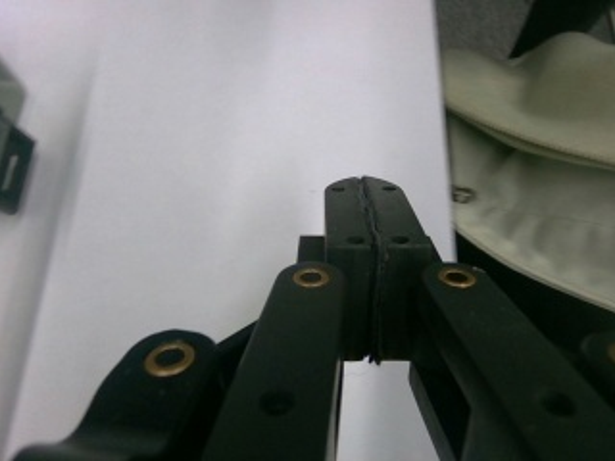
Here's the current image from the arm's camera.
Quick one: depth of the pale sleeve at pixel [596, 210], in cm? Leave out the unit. 18.2
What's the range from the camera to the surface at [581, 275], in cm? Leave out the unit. 17.9
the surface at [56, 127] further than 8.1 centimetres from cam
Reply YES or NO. YES
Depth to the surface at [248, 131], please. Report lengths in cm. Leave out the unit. 16.3
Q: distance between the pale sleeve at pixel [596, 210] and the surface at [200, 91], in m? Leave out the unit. 0.181
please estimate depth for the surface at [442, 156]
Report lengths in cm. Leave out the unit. 16.6
